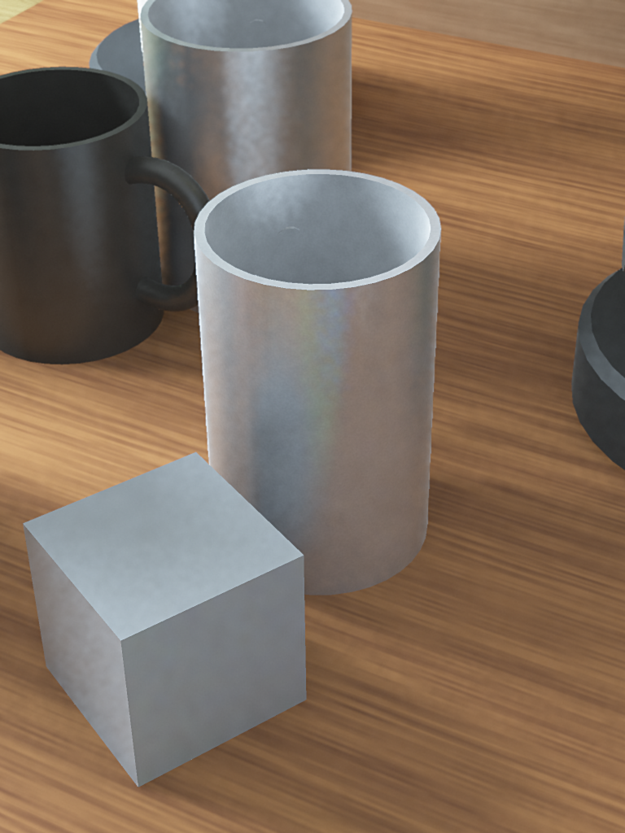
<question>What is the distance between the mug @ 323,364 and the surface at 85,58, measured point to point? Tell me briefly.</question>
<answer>Just about 45.7 centimetres.</answer>
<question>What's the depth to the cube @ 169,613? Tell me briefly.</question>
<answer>Roughly 38.3 centimetres from the viewpoint.</answer>
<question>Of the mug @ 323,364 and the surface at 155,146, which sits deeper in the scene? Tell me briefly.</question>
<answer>The surface at 155,146, by depth.</answer>
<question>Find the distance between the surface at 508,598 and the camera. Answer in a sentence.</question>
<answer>It's roughly 46.7 centimetres from the lens.</answer>
